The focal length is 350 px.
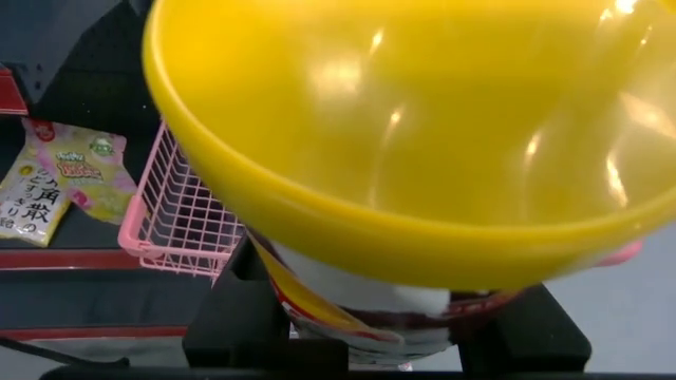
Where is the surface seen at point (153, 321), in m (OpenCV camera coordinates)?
(-0.499, 0.356, 0.952)

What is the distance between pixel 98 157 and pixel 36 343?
0.750m

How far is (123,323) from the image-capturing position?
94.2 centimetres

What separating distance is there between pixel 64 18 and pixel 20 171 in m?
0.479

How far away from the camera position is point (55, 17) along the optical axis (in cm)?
35.5

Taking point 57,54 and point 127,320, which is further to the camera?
point 127,320

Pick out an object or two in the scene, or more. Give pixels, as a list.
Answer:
- can (364, 315)

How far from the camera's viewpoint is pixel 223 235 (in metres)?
0.637

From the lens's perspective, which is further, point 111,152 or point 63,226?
point 63,226

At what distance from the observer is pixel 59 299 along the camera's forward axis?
0.953 meters

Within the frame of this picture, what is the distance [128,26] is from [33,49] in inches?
11.31

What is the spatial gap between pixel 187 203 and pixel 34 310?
706 mm

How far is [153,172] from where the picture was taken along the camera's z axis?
53.3 cm

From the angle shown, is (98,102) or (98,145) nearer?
(98,145)

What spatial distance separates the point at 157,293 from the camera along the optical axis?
98.4cm

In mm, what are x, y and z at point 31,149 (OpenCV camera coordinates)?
(-499, -70, 570)

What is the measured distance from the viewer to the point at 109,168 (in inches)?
22.29

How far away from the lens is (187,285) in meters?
1.002
